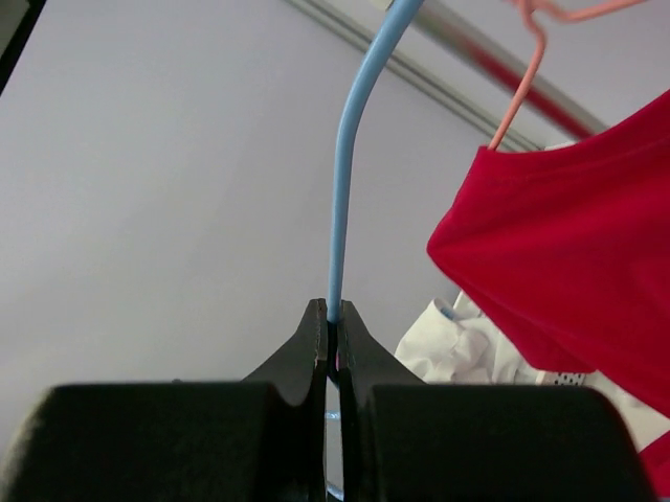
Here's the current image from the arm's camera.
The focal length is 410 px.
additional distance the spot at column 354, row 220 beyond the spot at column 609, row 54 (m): 0.282
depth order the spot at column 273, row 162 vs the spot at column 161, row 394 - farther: spot at column 273, row 162
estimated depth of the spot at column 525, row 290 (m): 0.332
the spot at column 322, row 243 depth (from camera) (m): 0.818
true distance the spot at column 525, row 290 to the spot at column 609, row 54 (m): 0.425
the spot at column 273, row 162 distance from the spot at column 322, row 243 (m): 0.182
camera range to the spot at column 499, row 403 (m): 0.033
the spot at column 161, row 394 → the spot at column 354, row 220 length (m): 0.799
